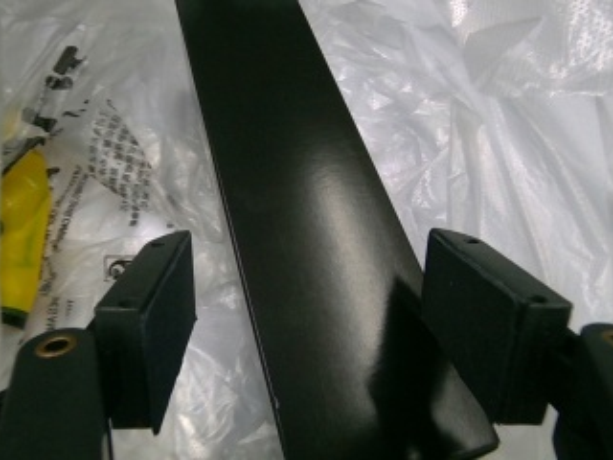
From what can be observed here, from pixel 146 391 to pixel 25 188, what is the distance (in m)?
0.134

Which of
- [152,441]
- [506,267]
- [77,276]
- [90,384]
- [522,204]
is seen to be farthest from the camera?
[522,204]

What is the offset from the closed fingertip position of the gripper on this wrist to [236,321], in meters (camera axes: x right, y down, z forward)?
(-0.026, 0.028, 0.042)

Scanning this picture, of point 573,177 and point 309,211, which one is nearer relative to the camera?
point 309,211

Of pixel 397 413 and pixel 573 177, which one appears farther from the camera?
pixel 573 177

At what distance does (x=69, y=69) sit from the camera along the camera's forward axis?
0.542 feet

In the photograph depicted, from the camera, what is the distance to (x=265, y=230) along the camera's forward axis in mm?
114

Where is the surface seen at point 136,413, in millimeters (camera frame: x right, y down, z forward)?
(-28, 30, 67)

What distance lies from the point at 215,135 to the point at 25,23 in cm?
10.5

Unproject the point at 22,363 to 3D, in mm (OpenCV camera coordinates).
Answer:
(-40, 19, 55)

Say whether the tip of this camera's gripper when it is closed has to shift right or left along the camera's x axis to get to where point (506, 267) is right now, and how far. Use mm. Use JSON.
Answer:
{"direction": "right", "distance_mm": 36}

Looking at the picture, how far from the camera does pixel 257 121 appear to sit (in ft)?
0.434

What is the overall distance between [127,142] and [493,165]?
0.162 meters

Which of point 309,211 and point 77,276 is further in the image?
point 77,276

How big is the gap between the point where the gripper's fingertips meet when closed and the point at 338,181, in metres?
0.025

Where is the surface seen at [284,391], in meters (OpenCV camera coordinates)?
(-0.005, 0.037, 0.095)

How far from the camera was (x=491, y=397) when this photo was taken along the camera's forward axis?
7.1 cm

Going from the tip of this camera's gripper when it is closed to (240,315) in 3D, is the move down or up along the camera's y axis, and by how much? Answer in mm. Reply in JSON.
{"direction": "down", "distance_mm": 26}

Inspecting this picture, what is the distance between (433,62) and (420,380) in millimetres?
187

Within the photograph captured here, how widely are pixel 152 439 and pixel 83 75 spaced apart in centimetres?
14.5

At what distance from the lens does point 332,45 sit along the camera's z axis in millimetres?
225

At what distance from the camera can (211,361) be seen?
5.78 inches

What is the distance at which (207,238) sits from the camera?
0.555 feet

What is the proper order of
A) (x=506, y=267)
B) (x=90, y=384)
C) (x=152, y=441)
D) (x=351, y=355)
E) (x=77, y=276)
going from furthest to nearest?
(x=77, y=276) > (x=152, y=441) > (x=351, y=355) > (x=506, y=267) > (x=90, y=384)

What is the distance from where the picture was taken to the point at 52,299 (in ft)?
0.493

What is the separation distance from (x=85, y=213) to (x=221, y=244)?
0.060 meters

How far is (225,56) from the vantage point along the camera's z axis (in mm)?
145
